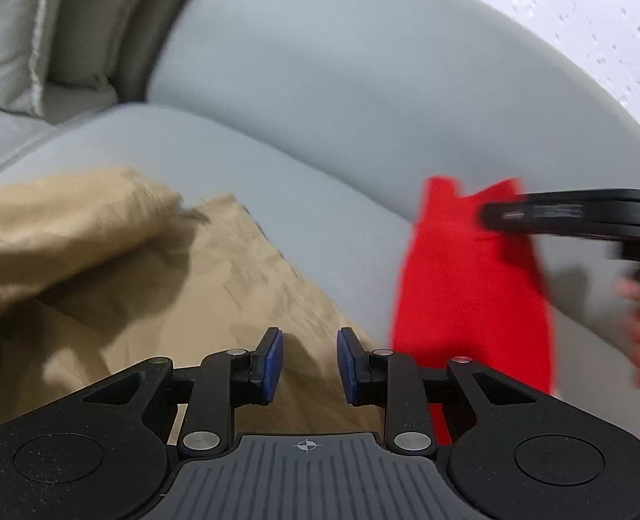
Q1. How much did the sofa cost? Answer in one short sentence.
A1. I can't tell the sofa's price from a photo.

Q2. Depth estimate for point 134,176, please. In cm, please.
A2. Approximately 17.8 centimeters.

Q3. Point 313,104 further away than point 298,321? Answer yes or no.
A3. yes

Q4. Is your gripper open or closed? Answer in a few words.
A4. It's open.

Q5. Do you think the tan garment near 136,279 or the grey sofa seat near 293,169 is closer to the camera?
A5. The tan garment is nearer the lens.

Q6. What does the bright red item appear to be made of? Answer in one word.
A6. Fabric

